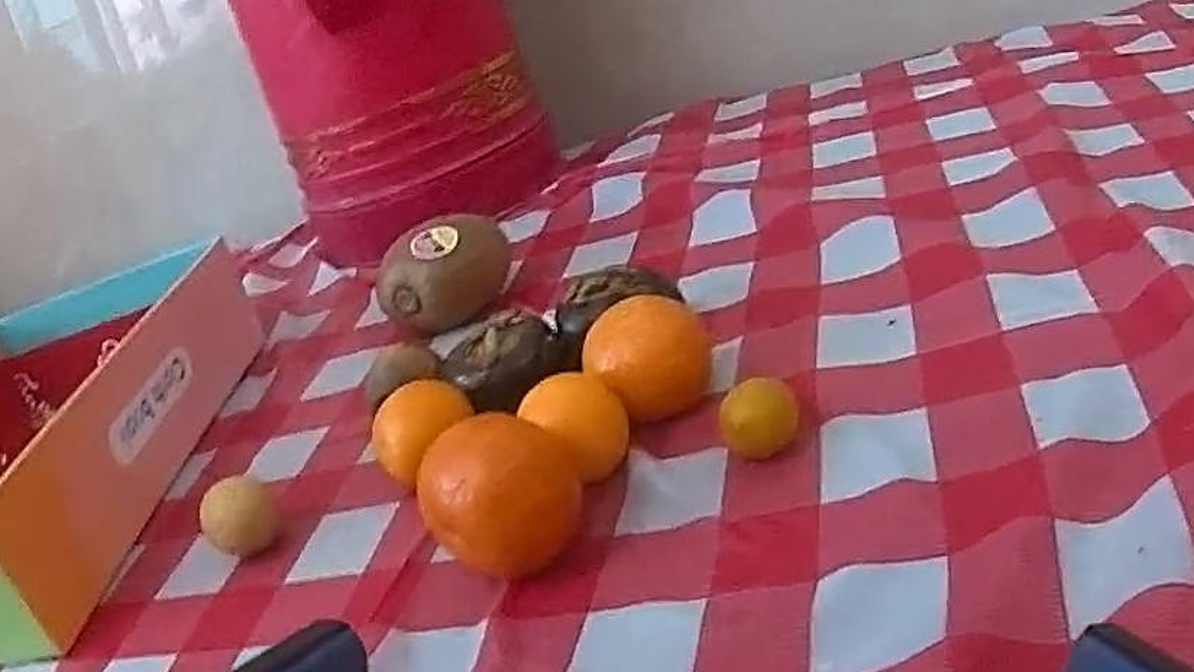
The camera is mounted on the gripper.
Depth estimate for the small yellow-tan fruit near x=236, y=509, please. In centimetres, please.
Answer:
about 30.7 cm
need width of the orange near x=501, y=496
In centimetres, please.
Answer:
about 4.2 cm
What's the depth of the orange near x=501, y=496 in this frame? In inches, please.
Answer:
about 9.9 in
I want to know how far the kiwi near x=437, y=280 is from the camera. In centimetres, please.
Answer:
about 41.7 cm
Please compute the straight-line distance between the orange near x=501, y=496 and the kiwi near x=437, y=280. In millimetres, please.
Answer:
about 188 mm
